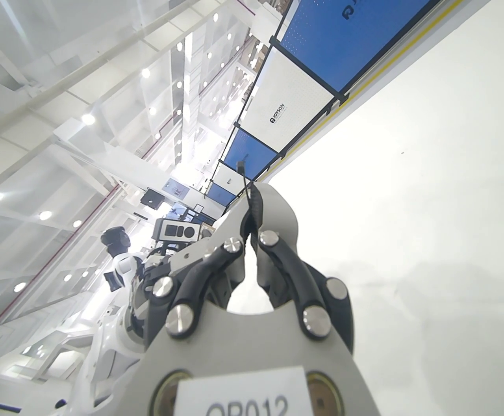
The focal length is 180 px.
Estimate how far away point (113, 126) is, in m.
3.536
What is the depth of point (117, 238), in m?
1.203
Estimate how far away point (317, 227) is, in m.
0.315
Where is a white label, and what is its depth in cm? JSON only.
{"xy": [278, 392], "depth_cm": 4.2}
